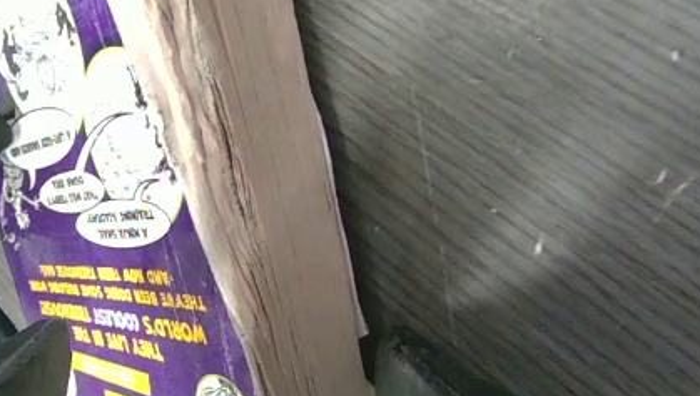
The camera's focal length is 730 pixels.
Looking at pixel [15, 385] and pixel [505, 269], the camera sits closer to pixel [15, 385].
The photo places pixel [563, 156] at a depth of 0.120 meters.
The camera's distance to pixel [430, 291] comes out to 0.142 meters.
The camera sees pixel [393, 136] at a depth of 0.138 meters.
